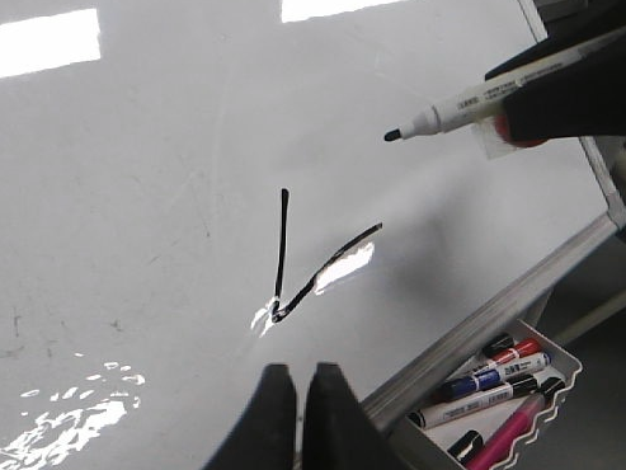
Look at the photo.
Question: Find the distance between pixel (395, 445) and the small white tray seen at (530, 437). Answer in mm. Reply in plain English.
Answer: The distance from pixel (395, 445) to the small white tray seen at (530, 437) is 109 mm.

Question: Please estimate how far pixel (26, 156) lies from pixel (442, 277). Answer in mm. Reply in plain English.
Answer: Measured point to point, pixel (26, 156) and pixel (442, 277) are 228 mm apart.

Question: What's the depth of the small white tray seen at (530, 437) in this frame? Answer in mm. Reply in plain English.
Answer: The small white tray seen at (530, 437) is at a depth of 497 mm.

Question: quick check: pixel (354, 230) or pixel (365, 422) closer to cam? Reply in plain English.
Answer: Pixel (354, 230) and pixel (365, 422) differ in depth, and the closer of them is pixel (365, 422).

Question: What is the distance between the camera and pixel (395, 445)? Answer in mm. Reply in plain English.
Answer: From the viewpoint of this photo, pixel (395, 445) is 479 mm away.

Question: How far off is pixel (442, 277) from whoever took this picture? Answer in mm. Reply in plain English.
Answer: The image puts pixel (442, 277) at a depth of 361 mm.

